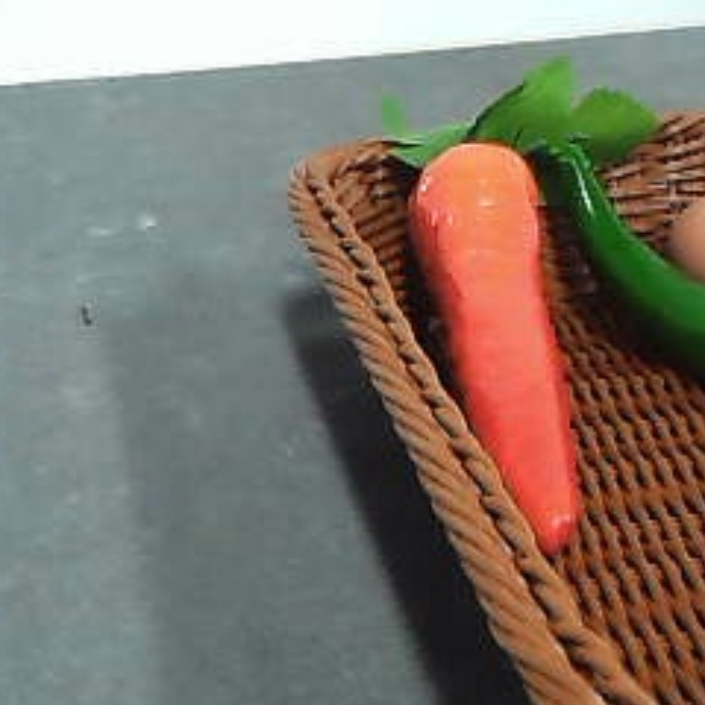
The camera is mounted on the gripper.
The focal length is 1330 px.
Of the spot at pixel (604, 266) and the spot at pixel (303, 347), the spot at pixel (604, 266) is higher.
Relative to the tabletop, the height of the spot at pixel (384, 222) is 4.8 cm.
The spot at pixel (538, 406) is 4.0 cm above the tabletop.
